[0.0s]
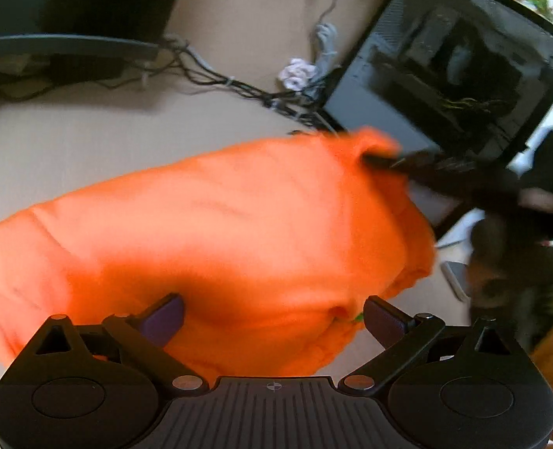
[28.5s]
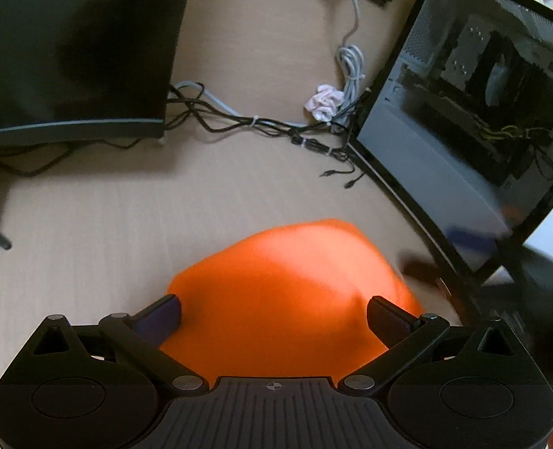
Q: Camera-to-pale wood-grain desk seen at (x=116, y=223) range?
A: 258 mm
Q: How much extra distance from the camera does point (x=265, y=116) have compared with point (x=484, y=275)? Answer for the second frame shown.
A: 185 mm
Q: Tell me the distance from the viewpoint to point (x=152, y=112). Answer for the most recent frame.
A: 212 mm
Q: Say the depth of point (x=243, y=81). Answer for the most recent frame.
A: 436 mm
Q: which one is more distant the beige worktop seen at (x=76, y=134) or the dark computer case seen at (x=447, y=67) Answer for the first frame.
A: the dark computer case
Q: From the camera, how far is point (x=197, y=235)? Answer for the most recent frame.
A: 283 mm
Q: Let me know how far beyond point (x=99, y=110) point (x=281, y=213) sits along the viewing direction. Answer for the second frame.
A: 158 mm
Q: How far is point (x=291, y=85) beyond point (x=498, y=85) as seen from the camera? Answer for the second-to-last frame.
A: 227 mm
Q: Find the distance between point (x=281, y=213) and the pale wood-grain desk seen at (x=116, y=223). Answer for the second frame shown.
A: 182 mm
